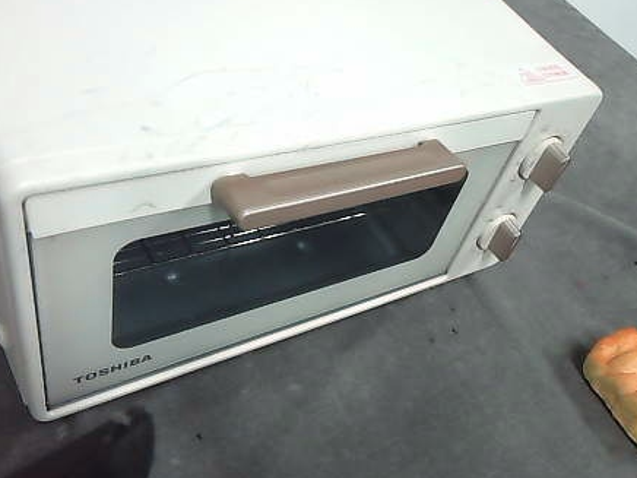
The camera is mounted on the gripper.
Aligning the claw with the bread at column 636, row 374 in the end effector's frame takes 0.177 metres to the right and 0.185 metres down.
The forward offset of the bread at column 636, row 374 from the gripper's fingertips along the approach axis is 0.336 metres.
